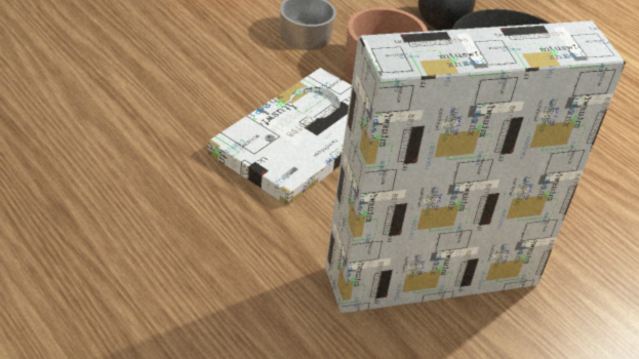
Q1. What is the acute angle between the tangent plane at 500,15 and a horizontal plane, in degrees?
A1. 76

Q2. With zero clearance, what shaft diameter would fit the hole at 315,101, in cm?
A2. 4

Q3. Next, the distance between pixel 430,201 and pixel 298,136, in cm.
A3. 17

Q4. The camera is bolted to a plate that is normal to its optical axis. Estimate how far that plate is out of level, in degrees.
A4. 47

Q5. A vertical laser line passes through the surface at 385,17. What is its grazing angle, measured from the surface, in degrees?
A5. 2

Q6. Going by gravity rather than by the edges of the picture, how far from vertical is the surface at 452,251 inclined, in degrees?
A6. 0

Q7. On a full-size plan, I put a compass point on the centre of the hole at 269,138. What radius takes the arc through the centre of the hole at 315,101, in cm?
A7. 5

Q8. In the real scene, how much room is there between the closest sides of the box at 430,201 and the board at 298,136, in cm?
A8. 6

